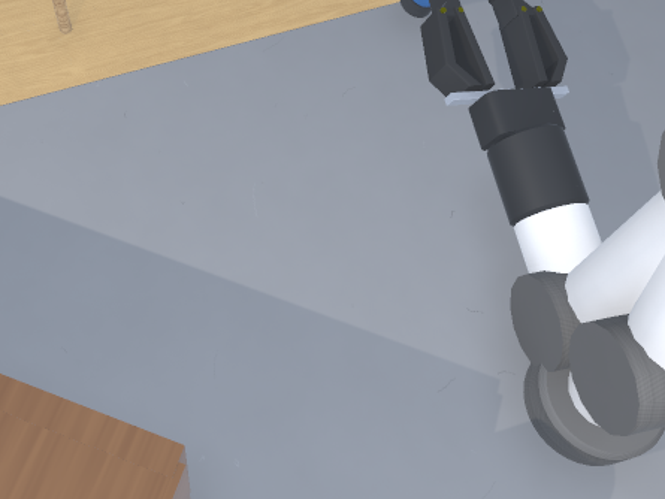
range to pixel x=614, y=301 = 473 mm
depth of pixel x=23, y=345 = 523 mm
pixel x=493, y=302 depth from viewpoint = 590 mm
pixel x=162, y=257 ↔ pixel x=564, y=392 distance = 291 mm
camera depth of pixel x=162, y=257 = 564 mm
